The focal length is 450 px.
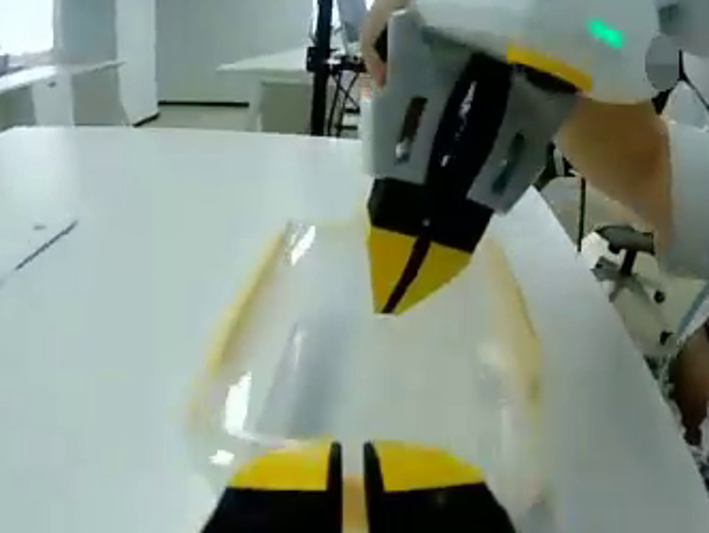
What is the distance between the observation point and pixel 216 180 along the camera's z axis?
0.578 meters

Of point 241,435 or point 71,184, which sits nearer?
point 241,435

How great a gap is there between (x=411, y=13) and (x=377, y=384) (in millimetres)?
216

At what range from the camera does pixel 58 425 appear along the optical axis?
0.214 metres

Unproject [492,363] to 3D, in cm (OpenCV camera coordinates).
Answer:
(9.7, 6.9, 30.1)

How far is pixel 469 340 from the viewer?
1.061ft

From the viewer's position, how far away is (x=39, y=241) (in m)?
0.395

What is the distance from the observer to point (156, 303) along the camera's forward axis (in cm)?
33.4

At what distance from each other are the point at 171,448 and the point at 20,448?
97mm

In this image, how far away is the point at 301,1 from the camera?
3999 mm

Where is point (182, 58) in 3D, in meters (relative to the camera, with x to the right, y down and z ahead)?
(-1.902, -2.258, 4.293)

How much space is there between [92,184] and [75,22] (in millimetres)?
4138

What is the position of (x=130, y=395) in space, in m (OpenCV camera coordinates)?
(-0.138, 0.083, 0.248)

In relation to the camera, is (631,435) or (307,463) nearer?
(307,463)

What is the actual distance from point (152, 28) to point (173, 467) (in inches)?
186.68

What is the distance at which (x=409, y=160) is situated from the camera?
16.9cm

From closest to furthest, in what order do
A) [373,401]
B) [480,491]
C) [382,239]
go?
[480,491] → [382,239] → [373,401]

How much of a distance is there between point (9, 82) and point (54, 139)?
2465 millimetres

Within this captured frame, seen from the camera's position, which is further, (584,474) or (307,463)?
(584,474)

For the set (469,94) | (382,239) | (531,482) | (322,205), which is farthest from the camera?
(322,205)

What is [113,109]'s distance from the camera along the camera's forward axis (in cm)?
354.5

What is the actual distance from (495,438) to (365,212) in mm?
325

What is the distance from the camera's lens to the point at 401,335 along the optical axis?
12.78 inches
